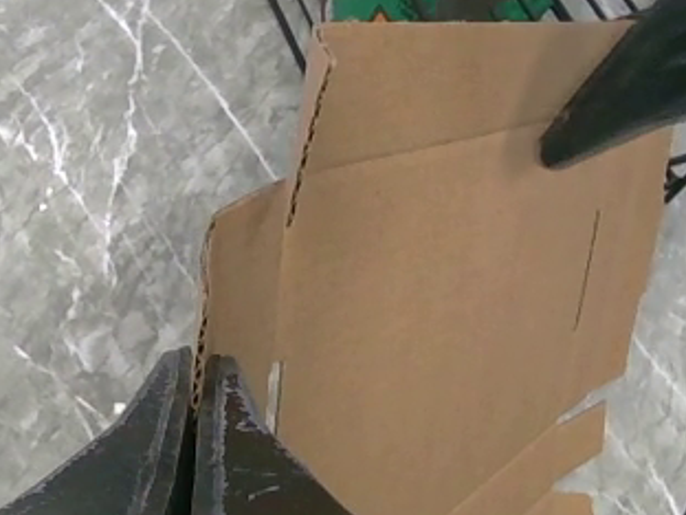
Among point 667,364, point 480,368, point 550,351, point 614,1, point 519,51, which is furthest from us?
point 614,1

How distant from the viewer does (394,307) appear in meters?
0.21

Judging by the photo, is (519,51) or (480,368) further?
(480,368)

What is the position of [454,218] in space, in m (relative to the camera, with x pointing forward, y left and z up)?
(0.225, -0.028, 0.010)

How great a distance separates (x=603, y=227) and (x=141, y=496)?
0.902 ft

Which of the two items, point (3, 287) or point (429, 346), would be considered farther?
point (3, 287)

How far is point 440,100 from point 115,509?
14.0 cm

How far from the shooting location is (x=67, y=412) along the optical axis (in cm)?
39.9

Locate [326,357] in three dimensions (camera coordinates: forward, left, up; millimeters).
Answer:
(195, 4, -23)

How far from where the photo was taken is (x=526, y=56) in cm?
21.7

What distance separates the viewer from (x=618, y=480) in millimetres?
451

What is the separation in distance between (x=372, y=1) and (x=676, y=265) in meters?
0.24

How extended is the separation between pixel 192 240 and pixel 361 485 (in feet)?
0.85

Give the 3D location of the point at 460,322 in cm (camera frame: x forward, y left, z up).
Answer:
(24.8, -3.2, -1.8)

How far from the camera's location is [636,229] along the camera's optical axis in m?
0.37

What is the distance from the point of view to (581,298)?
1.098 ft

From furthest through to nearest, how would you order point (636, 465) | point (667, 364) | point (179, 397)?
point (667, 364), point (636, 465), point (179, 397)

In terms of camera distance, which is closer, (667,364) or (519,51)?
(519,51)

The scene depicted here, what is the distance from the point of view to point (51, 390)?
40.3 centimetres

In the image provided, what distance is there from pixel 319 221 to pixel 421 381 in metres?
0.08

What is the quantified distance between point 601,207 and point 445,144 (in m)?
0.13

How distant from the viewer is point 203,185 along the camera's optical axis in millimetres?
479

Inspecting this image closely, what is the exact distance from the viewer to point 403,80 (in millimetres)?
183
